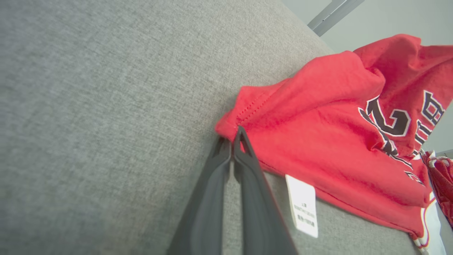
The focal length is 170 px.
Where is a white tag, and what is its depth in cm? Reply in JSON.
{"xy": [301, 190], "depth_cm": 11.5}
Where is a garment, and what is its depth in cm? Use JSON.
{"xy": [338, 124], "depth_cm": 17.5}
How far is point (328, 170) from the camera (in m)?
0.142
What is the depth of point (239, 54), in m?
0.144
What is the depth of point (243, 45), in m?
0.153
